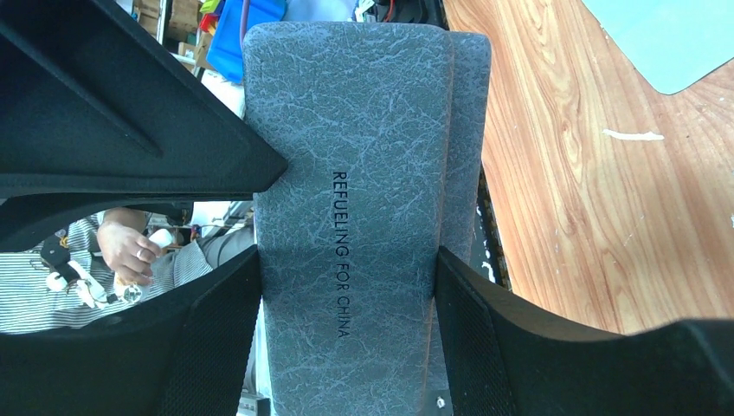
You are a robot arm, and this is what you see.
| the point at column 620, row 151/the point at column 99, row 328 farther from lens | The point at column 620, row 151. |
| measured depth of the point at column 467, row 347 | 96 mm. |
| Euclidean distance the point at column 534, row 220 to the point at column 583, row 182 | 44 mm. |
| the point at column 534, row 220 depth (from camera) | 281 mm. |
